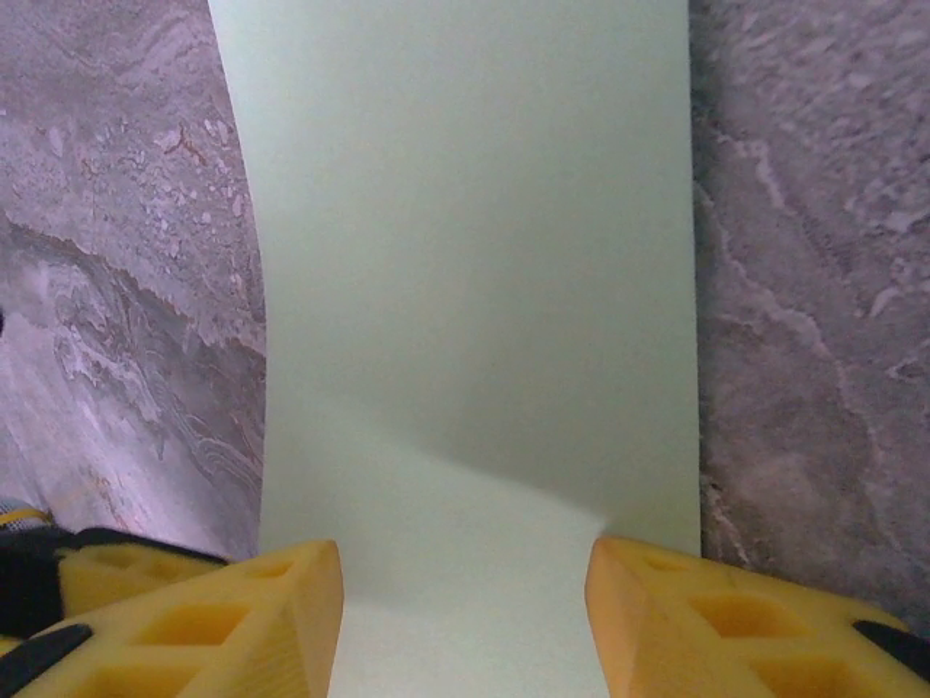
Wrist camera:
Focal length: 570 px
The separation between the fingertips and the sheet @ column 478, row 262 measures five centimetres.
